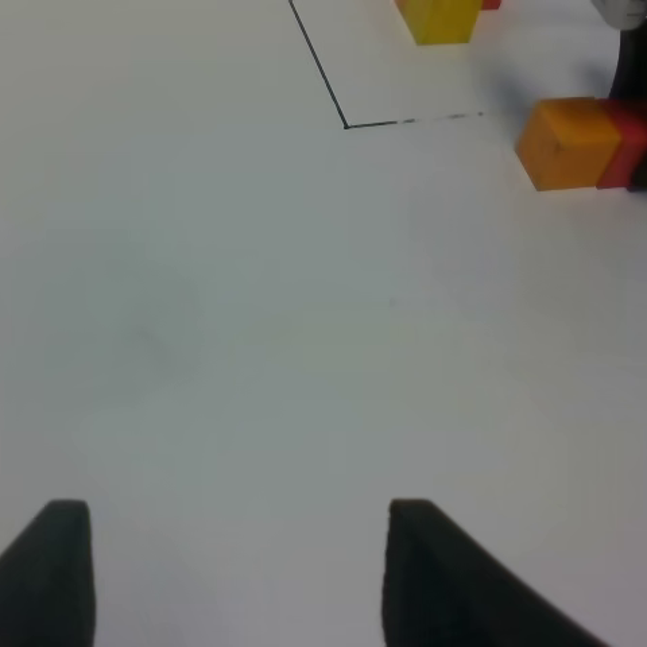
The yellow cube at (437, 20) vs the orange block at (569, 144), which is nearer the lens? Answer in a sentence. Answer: It looks like the orange block is nearer.
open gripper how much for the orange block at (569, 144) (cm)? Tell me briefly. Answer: 6.2cm, roughly.
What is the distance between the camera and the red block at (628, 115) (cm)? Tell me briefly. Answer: About 50.6cm from the camera.
